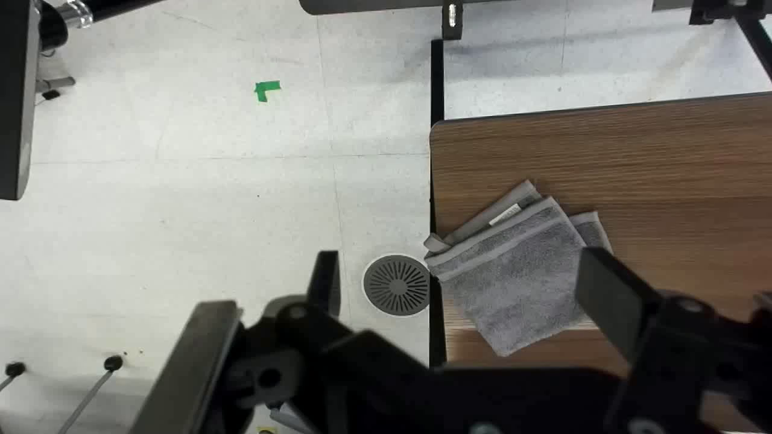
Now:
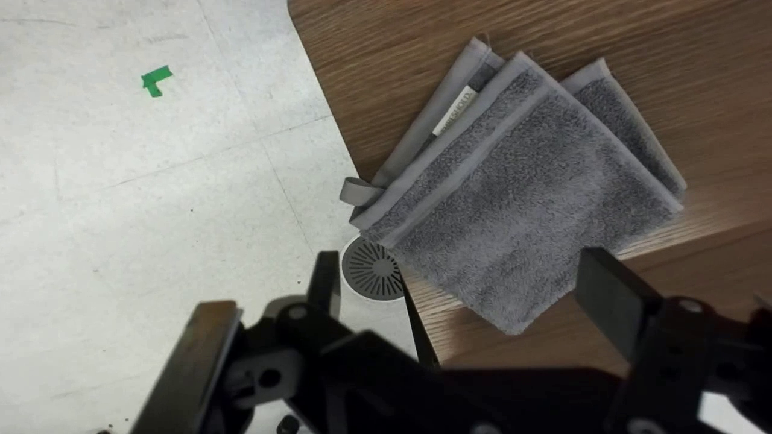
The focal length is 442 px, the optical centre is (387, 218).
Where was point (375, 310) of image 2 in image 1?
[382, 320]
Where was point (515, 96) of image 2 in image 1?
[542, 218]
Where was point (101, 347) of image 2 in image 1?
[143, 285]
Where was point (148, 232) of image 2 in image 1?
[216, 203]
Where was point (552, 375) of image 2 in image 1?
on the gripper
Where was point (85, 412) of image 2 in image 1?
[107, 336]
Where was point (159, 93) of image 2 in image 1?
[265, 99]
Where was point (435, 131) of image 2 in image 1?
[491, 222]
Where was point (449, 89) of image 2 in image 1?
[505, 203]
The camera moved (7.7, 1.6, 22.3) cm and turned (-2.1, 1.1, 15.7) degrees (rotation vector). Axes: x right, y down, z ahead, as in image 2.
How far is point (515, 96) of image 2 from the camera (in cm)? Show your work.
Match in image 1: (542, 218)
Lens distortion: small
Without the rotation = (542, 218) rotated by (2.1, -1.1, -15.7) degrees = (525, 161)
Disparity in y = 161 − 96 = 65 px
Pixels from centre = 161 − 218 = -57 px
Depth = (focal length × move down − pixels from centre × move ahead) ÷ disparity = (442 × 1.6 − (-57) × 22.3) ÷ 65 = (707.2 − (-1271.1)) ÷ 65 = 1978.3 ÷ 65 = 30.4 cm
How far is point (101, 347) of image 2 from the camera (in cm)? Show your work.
Match in image 1: (143, 285)
Lens distortion: small
Without the rotation = (143, 285) rotated by (2.1, -1.1, -15.7) degrees = (159, 334)
Disparity in x = 159 − 101 = 58 px
Pixels from centre = 159 − 387 = -228 px
Depth = (focal length × move right − pixels from centre × move ahead) ÷ disparity = (442 × 7.7 − (-228) × 22.3) ÷ 58 = (3403.4 − (-5084.4)) ÷ 58 = 8487.8 ÷ 58 = 146.3 cm
